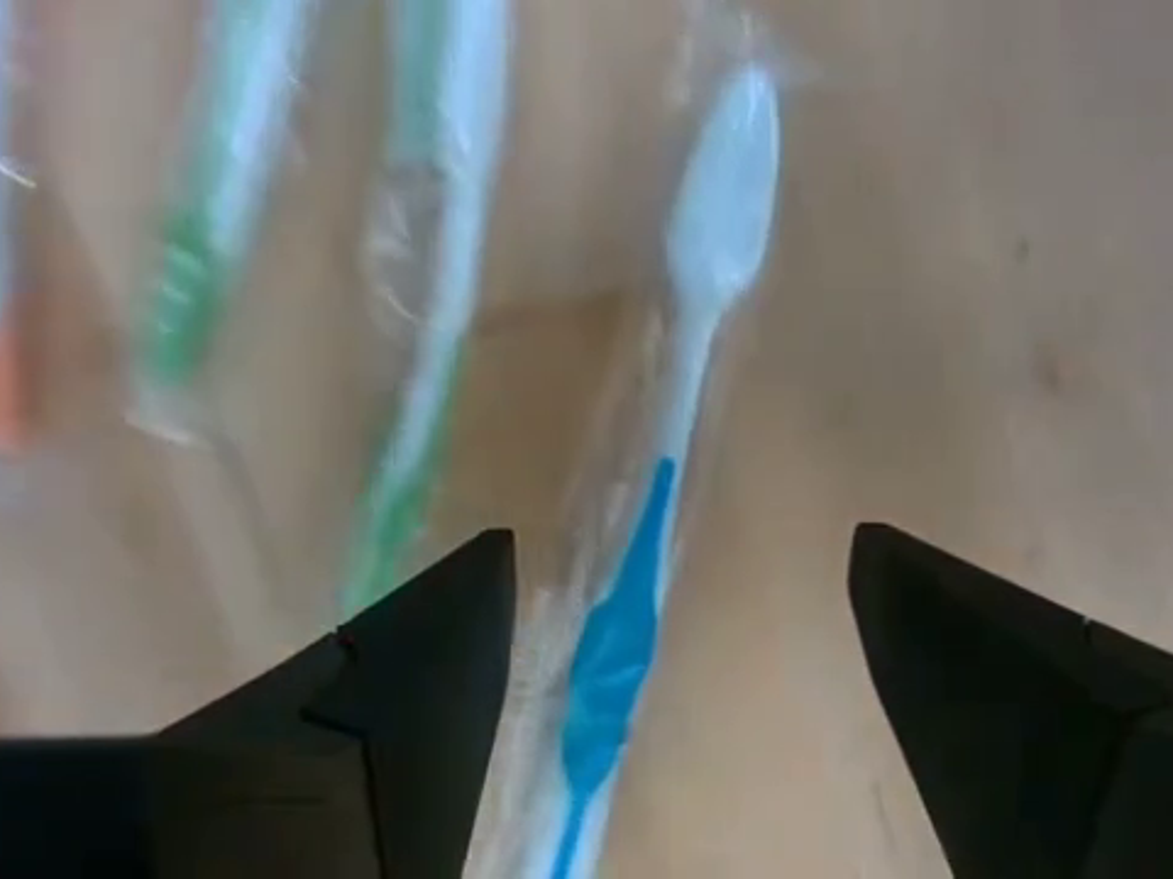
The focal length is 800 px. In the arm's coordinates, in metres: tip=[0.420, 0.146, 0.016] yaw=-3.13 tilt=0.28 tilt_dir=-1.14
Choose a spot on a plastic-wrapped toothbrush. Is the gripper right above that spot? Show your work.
Plastic-wrapped toothbrush: at (240, 137)
Going straight down, the gripper lands at: (703, 530)
Offset right in the image: about -0.073 m
Offset up in the image: about 0.062 m
Image right, in the arm's axes = (cos(yaw), sin(yaw)) = (cos(-3.13), sin(-3.13)) = (-1.000, -0.012)
Image up, in the arm's axes = (-sin(yaw), cos(yaw)) = (0.012, -1.000)
Move = offset right * image right + offset up * image up = -0.073 * (-1.000, -0.012) + 0.062 * (0.012, -1.000) = (0.074, -0.061) m
Goal = tip + move = (0.420, 0.146) + (0.074, -0.061) = (0.494, 0.085) m
Length of the move = sqrt(0.074^2 + (-0.061)^2) = 0.096 m
Lined up (within 0.02 m)? 0.096 >= 0.02, so no
